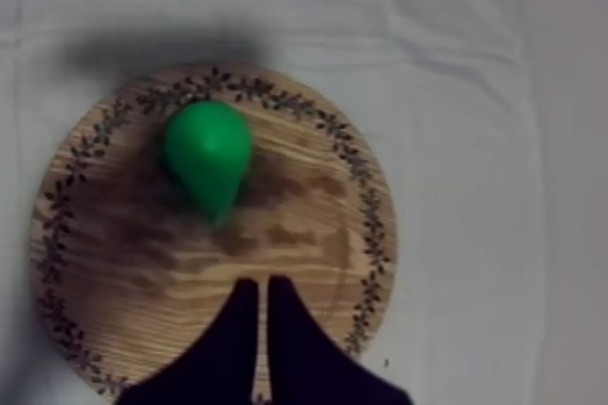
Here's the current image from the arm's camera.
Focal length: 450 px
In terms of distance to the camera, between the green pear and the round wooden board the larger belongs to the round wooden board.
